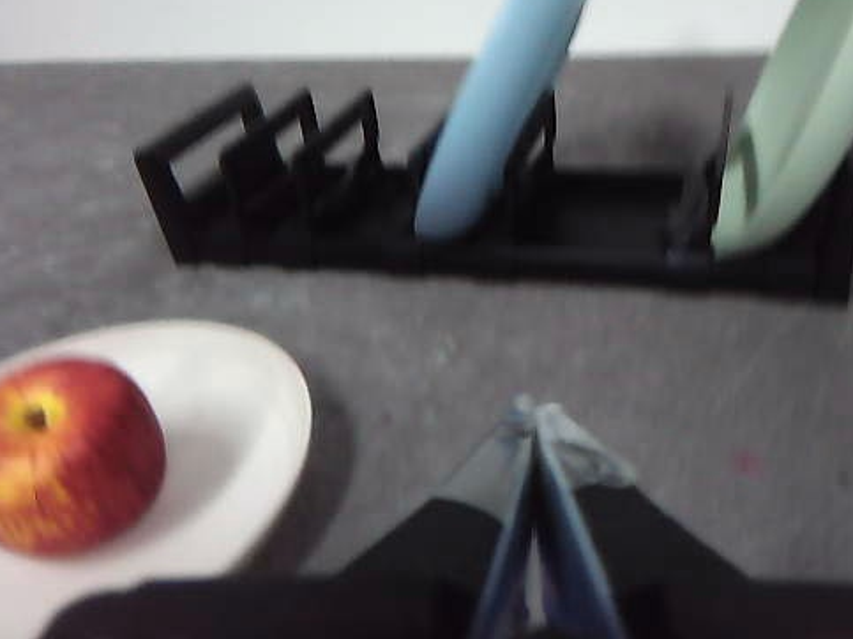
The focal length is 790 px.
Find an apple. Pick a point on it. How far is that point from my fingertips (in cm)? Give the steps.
Where the fingertips would meet: pixel (536, 424), depth ≈ 13.4 cm
Apple: pixel (60, 440), depth ≈ 28.4 cm
Forward = object depth − fingertip depth = 28.4 − 13.4 = 15.0 cm
Right of the fingertips ≈ -16.8 cm
Down from the fingertips ≈ 3.4 cm
Total distance = √(forward² + right² + down²) = √(15.0² + (-16.8)² + 3.4²) = 22.8 cm
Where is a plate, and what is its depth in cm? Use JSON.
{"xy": [516, 66], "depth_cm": 35.6}
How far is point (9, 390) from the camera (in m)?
0.301
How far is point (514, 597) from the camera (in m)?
0.110
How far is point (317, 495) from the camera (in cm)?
33.6
